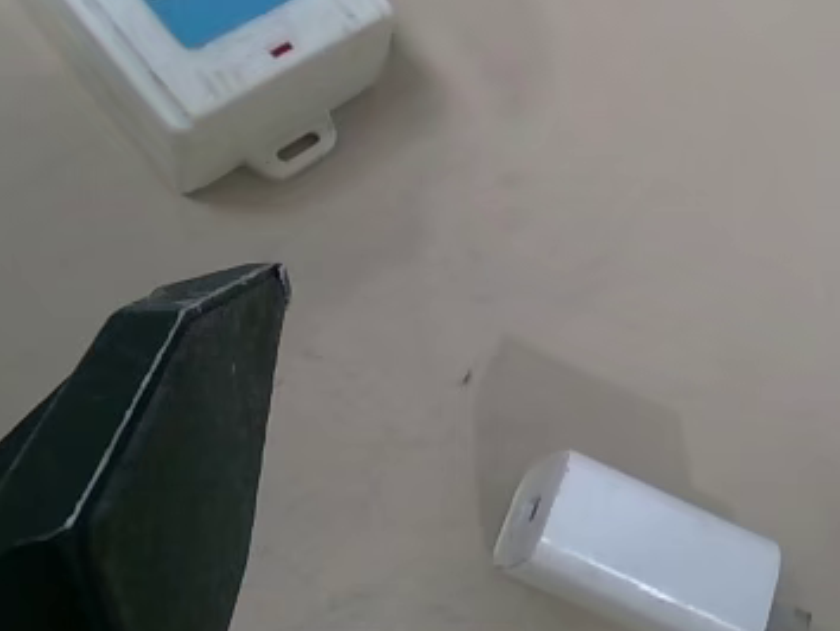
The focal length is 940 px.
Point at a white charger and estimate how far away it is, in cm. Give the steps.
Location: (603, 542)
Edge pixels: (514, 500), (769, 616)
Span in pixels = √((769 − 514)² + (616 − 500)²) = 280 px
Real span ≈ 5.4 cm
Depth = focal length × real span / span in pixels = 940 × 5.4 / 280 = 18.1 cm
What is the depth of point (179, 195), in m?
0.209
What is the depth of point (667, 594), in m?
0.177
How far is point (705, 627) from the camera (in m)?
0.178
